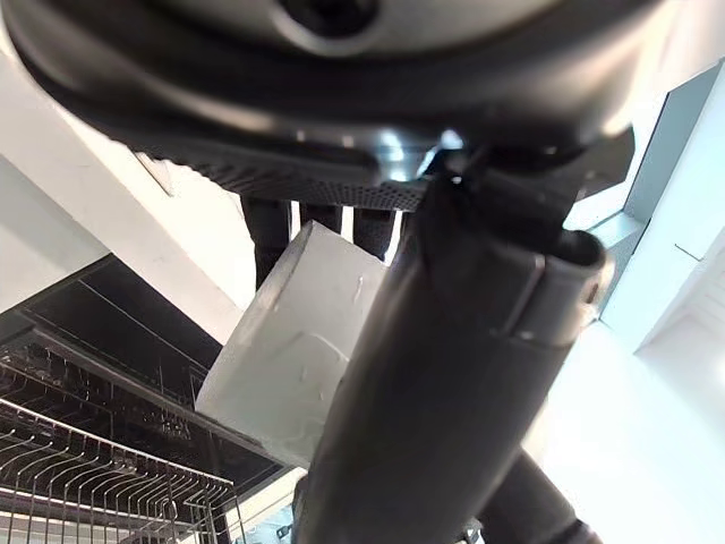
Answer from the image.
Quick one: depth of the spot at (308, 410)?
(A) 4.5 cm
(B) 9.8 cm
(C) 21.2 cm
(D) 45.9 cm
B
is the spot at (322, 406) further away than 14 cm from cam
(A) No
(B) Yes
A
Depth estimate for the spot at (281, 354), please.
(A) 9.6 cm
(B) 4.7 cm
A
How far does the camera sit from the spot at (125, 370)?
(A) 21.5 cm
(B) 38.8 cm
B
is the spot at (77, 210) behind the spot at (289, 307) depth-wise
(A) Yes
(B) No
A
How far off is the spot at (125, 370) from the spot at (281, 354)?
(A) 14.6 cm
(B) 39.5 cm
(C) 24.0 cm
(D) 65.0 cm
B
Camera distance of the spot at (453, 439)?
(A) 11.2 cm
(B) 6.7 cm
B
